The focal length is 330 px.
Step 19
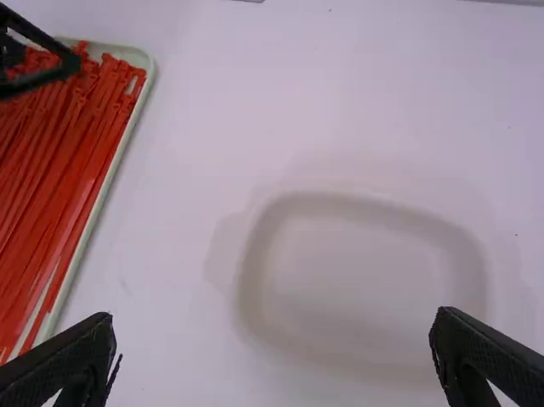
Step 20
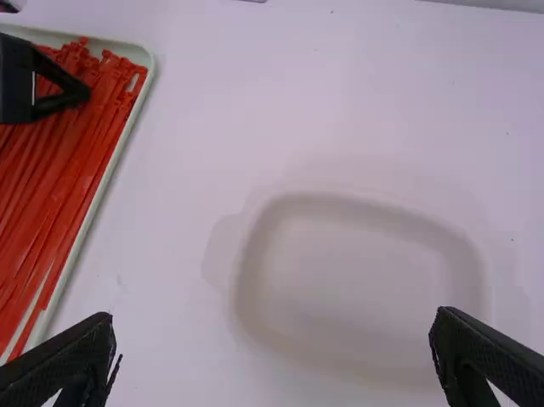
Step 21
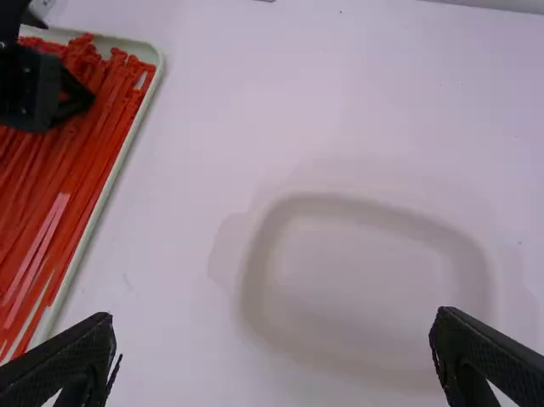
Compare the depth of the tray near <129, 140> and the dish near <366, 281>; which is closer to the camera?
the dish
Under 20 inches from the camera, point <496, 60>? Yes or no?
yes
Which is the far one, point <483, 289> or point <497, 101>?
point <497, 101>
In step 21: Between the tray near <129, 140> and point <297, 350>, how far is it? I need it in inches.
10 inches
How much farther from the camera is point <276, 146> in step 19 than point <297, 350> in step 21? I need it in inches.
2 inches
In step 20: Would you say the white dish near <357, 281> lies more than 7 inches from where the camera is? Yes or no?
yes
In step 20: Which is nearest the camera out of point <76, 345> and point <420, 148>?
point <76, 345>
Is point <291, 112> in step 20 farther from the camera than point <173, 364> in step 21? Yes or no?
yes
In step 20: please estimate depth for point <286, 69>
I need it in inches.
14 inches
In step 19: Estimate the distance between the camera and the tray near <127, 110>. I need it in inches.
14 inches
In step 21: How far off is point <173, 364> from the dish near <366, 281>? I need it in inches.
7 inches
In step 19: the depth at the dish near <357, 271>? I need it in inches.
11 inches
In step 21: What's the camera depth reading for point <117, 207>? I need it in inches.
13 inches
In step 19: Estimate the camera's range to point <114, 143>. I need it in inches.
13 inches
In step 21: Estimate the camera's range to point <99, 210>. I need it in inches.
13 inches
